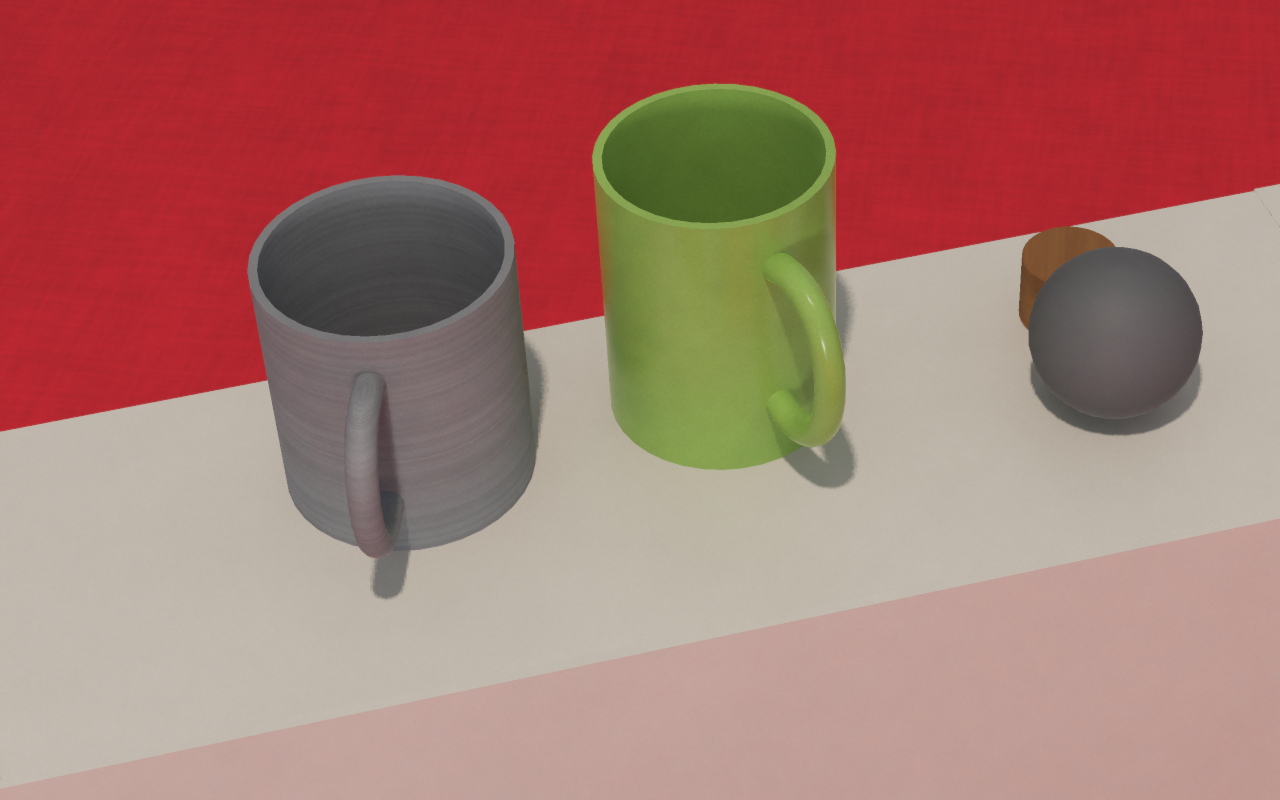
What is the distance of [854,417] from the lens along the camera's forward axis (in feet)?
2.937

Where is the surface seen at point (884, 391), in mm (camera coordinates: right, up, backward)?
(83, 3, -904)

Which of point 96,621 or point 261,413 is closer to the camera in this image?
point 96,621

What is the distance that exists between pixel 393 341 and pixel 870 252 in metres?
0.850

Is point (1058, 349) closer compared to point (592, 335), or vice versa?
point (1058, 349)

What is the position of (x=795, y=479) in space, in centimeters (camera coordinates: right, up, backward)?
(5.1, -2.6, -87.4)

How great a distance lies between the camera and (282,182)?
170.2 cm

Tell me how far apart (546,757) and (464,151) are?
0.923 metres

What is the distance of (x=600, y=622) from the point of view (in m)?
0.830

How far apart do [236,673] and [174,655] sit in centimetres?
2.2

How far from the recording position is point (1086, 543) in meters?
0.845

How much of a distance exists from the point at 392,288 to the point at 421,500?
0.084 meters

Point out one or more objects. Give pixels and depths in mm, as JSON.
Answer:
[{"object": "ball", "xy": [1115, 332], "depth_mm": 850}]

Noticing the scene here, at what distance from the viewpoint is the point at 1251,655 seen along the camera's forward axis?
2.923 ft

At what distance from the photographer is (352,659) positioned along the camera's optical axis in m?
0.823

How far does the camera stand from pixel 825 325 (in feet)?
2.657

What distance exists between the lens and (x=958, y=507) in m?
0.860

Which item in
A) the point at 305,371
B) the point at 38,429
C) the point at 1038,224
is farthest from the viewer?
the point at 1038,224
